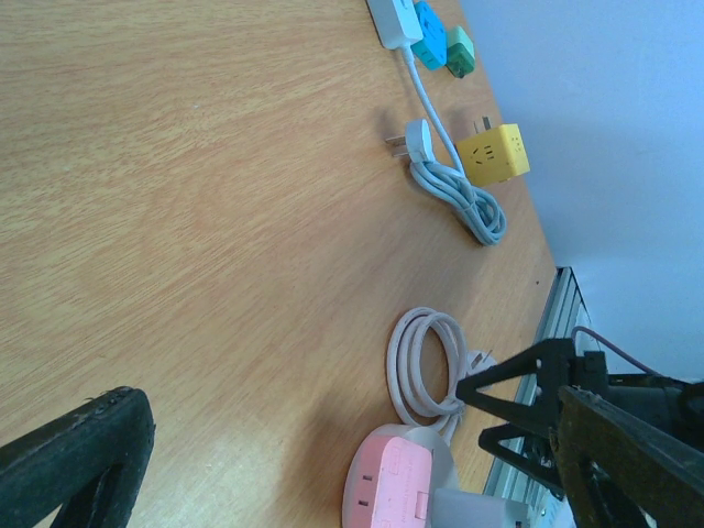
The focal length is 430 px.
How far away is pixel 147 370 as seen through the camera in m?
0.20

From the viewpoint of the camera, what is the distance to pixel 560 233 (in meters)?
0.75

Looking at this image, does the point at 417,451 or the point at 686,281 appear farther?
the point at 686,281

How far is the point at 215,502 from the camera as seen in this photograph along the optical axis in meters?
0.21

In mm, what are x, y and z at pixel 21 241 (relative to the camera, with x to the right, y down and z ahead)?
(-131, -8, 171)

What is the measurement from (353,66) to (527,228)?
40.2 cm

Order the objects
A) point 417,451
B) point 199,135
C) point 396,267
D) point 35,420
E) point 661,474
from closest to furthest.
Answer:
point 661,474
point 35,420
point 199,135
point 417,451
point 396,267

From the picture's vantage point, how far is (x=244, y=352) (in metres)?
0.24

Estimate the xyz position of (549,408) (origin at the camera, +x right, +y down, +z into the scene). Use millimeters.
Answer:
(124, 92, 265)

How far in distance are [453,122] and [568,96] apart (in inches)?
10.14

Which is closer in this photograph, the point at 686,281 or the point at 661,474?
the point at 661,474

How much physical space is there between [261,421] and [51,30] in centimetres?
21.7

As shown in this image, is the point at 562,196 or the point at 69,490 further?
the point at 562,196

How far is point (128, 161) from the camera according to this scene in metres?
0.21

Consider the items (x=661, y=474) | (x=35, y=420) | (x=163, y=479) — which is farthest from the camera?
(x=163, y=479)

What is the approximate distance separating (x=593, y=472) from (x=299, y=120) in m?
0.28

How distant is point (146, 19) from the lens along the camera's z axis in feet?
0.76

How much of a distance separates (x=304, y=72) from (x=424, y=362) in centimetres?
25.4

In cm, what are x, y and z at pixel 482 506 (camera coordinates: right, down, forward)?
(7.9, 14.5, 25.2)

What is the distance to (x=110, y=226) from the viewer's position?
0.20 meters

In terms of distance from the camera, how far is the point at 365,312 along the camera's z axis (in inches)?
12.75

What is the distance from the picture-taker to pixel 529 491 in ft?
1.56

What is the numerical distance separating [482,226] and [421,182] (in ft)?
0.36
